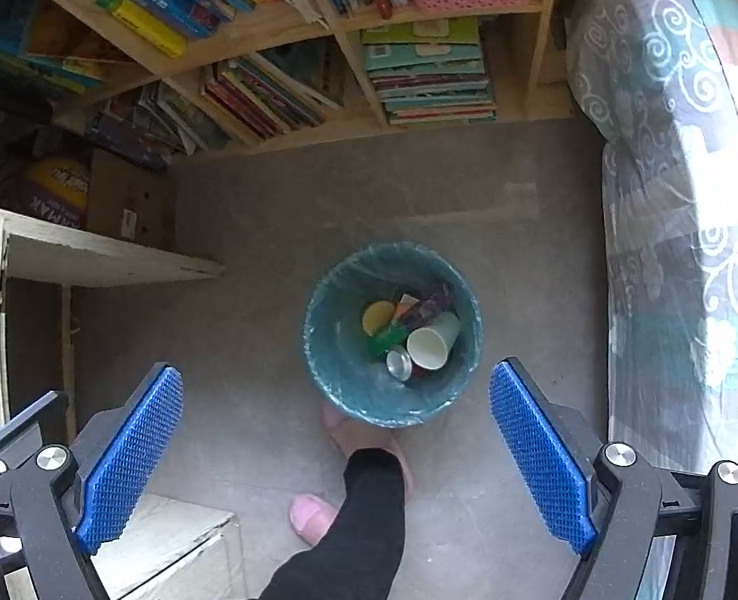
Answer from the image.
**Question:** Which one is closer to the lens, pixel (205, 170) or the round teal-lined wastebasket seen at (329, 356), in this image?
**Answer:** round teal-lined wastebasket seen at (329, 356)

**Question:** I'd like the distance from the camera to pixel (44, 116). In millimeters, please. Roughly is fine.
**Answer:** 577

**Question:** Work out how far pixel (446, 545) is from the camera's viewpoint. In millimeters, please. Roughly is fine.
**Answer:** 804

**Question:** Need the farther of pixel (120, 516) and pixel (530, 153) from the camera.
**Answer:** pixel (530, 153)

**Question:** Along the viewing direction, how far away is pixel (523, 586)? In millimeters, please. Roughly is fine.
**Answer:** 763

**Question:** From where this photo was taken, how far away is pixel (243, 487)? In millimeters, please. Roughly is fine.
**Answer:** 897

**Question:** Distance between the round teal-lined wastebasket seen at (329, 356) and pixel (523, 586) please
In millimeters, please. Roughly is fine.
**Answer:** 685

